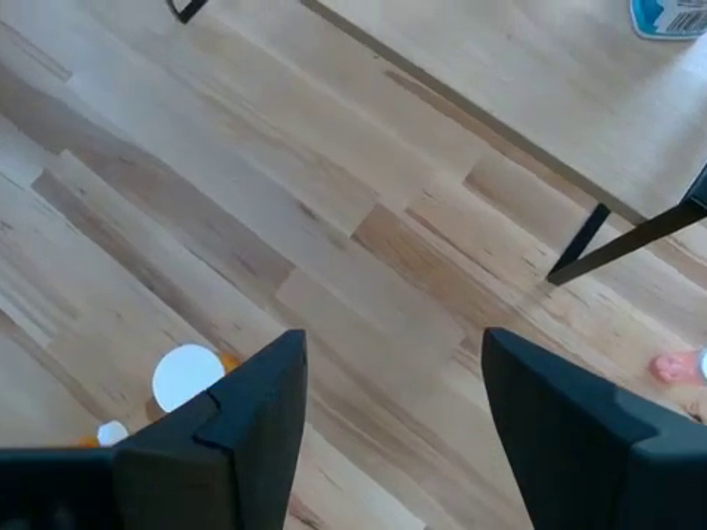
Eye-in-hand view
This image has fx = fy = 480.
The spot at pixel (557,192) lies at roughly 15 inches from the camera.
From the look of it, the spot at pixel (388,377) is 14 inches from the camera.
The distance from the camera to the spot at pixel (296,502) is 13 inches.
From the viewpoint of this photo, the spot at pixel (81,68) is 17 inches away.
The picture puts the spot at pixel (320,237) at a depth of 15 inches.
